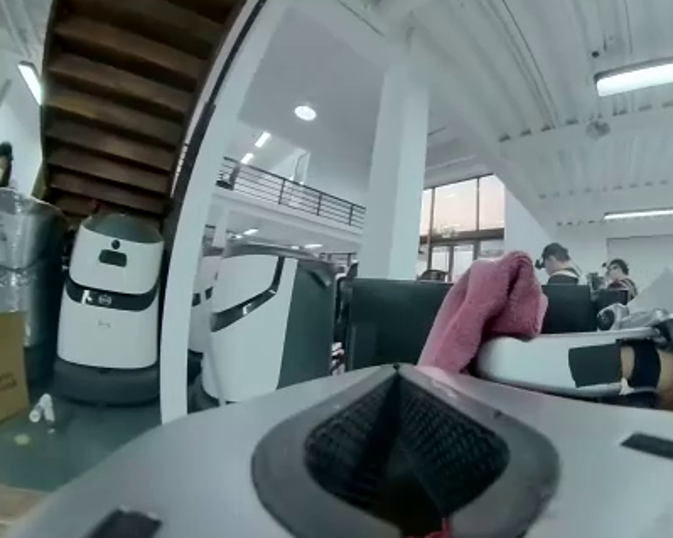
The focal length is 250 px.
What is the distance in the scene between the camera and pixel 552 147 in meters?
1.808

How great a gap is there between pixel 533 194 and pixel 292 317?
12.871 ft

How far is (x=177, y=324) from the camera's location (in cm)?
92.6

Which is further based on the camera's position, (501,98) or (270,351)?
(501,98)

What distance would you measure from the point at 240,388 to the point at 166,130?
6.463ft

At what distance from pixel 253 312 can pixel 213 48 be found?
5.665ft

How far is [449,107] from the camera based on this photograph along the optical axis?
1658 mm

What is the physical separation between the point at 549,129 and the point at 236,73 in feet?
9.111

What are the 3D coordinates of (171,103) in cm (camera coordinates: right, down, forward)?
(-128.7, -116.4, 157.2)

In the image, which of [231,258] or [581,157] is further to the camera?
[581,157]

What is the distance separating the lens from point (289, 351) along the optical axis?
4.681 feet

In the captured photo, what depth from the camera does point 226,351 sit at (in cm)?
129.6

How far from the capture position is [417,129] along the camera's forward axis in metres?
1.321

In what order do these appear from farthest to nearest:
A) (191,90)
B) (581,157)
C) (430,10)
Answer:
1. (581,157)
2. (191,90)
3. (430,10)

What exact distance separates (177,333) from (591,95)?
10.454 feet

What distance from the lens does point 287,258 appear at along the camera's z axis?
1.434 meters

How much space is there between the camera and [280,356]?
1402 mm

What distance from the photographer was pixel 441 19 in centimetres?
112.3

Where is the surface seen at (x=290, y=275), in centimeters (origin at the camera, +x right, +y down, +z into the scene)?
(-25.4, 3.9, 144.5)

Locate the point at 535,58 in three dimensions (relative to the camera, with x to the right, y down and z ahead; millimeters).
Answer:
(1387, -1552, 1120)

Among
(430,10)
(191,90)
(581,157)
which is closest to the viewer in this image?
(430,10)

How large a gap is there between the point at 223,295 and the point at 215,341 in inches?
9.46

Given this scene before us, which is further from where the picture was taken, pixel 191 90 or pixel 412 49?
pixel 191 90
